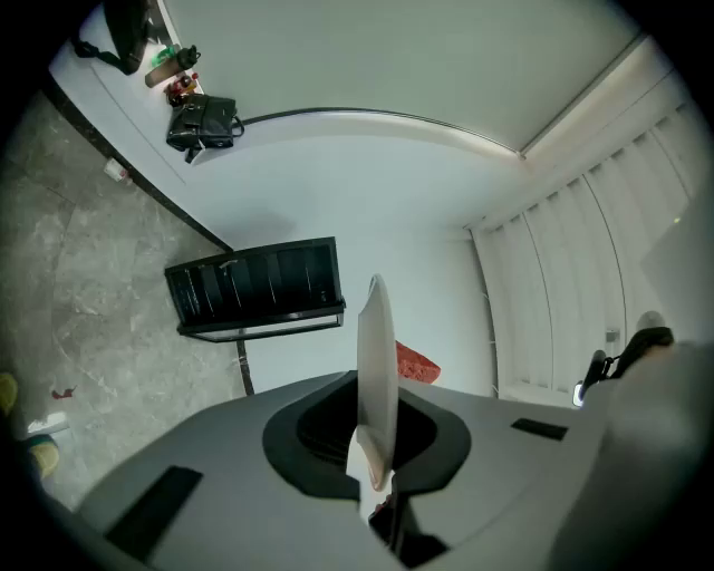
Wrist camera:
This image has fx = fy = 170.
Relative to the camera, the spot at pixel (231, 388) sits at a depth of 112.5 centimetres.
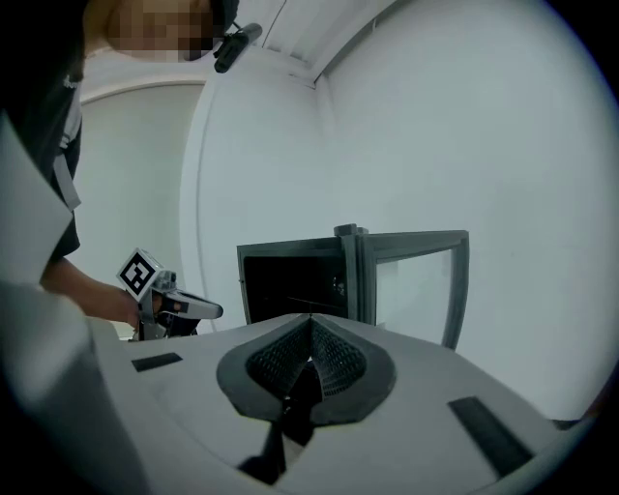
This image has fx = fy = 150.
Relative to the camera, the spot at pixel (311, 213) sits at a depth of 102.4 centimetres.
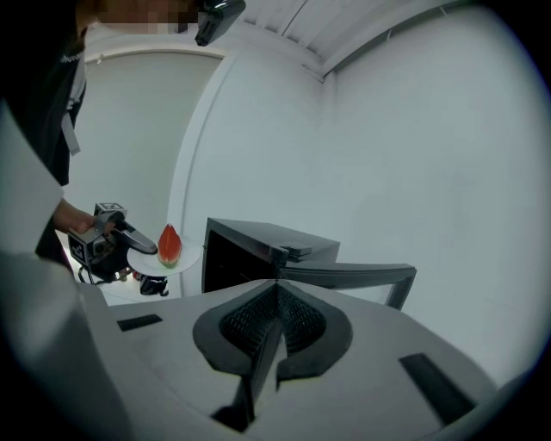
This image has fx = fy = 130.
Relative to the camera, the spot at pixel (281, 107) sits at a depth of 91.0 centimetres.
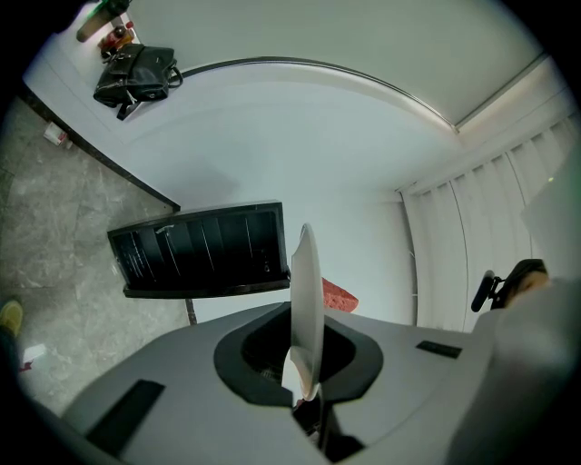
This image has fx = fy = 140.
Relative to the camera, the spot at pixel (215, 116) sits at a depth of 45.1 centimetres.
